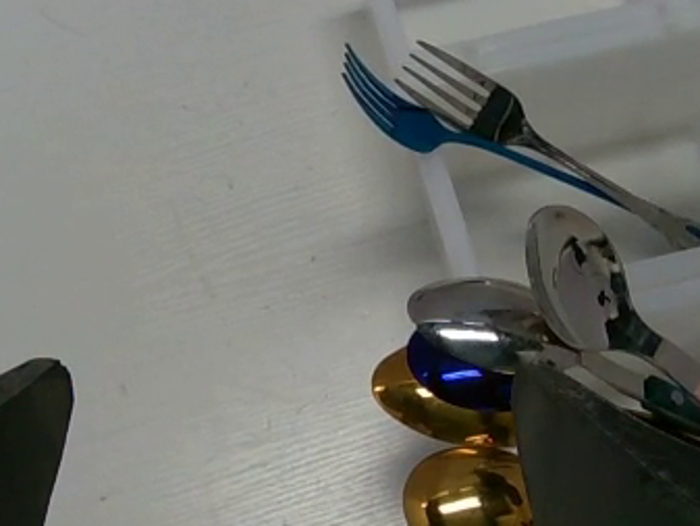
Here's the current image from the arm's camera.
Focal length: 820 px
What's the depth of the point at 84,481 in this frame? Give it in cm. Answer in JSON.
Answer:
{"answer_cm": 36.7}
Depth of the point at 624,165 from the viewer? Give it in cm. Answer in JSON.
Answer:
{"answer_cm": 42.4}
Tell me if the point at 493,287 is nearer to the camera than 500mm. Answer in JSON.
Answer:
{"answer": true}
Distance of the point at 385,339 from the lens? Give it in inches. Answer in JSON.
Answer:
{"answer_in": 15.4}
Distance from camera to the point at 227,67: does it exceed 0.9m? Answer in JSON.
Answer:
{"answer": false}
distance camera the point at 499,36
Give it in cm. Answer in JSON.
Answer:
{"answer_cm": 36.7}
